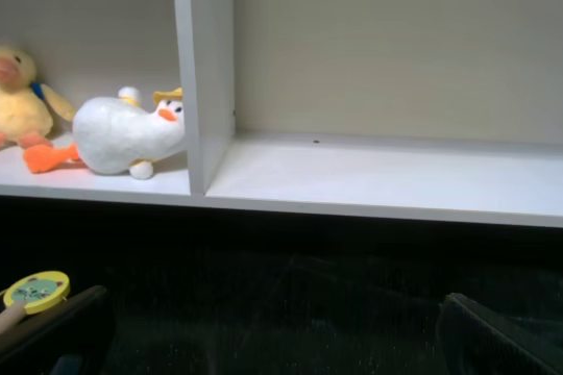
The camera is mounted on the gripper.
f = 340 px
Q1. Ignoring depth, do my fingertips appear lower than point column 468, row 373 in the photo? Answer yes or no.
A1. no

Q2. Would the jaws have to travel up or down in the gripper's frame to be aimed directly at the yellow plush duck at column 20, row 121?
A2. down

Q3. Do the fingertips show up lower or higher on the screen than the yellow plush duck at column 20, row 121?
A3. lower

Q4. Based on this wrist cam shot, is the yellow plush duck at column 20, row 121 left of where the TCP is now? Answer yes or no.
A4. yes

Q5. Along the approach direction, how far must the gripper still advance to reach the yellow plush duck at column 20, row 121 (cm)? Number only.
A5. 29.0

